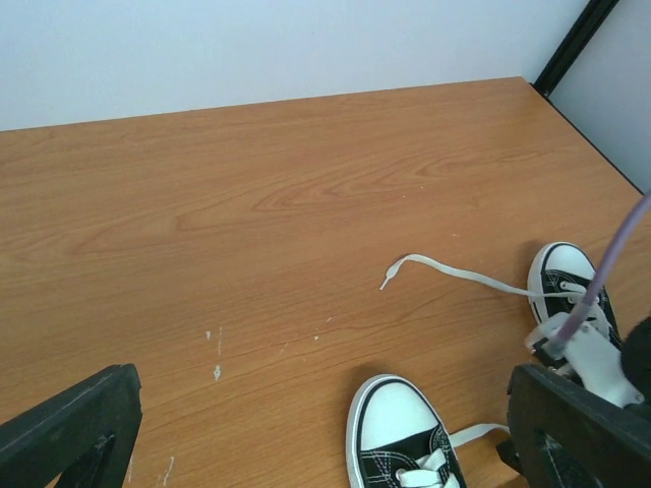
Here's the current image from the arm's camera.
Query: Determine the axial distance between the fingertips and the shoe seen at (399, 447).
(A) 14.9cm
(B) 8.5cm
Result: (A)
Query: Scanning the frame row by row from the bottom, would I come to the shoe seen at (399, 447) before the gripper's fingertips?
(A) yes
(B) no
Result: (A)
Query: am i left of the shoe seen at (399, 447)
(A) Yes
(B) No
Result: (A)
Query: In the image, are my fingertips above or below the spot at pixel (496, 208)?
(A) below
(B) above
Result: (A)
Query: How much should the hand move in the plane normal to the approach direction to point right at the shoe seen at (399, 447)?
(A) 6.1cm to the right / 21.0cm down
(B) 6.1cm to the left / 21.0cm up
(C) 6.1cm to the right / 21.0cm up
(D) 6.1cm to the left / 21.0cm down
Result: (A)
